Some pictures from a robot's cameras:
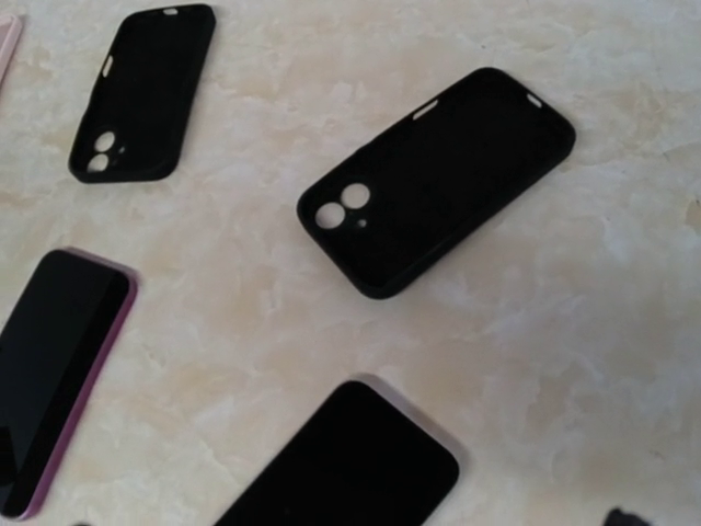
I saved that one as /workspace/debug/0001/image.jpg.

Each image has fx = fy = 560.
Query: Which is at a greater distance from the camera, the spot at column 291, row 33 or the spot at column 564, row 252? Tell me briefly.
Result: I think the spot at column 291, row 33.
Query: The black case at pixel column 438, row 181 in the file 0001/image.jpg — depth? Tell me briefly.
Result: The depth is 29.4 centimeters.
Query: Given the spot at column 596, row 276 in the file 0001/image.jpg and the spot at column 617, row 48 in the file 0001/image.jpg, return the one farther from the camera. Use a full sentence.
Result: It would be the spot at column 617, row 48 in the file 0001/image.jpg.
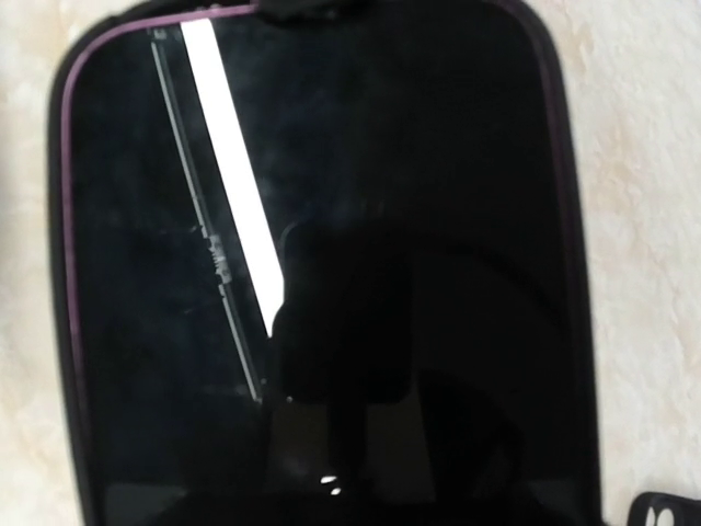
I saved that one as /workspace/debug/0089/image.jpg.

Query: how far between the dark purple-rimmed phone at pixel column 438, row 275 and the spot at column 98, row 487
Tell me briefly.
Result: Best guess: 5.6 centimeters.
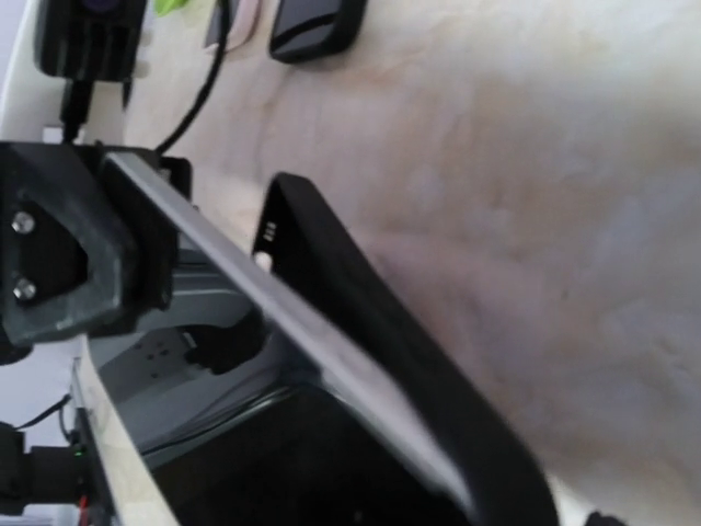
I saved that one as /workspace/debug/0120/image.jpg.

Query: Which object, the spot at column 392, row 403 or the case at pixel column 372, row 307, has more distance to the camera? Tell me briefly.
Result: Looks like the case at pixel column 372, row 307.
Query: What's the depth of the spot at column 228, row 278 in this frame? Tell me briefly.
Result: Depth: 9.6 centimeters.
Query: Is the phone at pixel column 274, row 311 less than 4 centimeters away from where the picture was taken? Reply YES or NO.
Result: NO
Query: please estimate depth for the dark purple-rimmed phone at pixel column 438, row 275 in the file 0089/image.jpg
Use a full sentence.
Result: The camera is 7.4 centimeters from the dark purple-rimmed phone at pixel column 438, row 275 in the file 0089/image.jpg.
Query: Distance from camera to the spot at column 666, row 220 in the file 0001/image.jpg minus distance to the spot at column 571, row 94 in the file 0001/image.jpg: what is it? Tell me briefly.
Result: -4.1 centimeters.
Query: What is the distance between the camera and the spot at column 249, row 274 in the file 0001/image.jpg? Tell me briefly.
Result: Estimated at 29.6 centimeters.
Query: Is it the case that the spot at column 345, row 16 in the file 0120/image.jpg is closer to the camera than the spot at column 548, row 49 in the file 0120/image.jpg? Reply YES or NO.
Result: NO
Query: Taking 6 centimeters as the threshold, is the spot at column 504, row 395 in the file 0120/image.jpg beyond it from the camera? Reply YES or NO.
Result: YES
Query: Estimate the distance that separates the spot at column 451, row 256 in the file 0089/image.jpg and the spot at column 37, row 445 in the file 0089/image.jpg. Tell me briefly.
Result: approx 16.7 centimeters
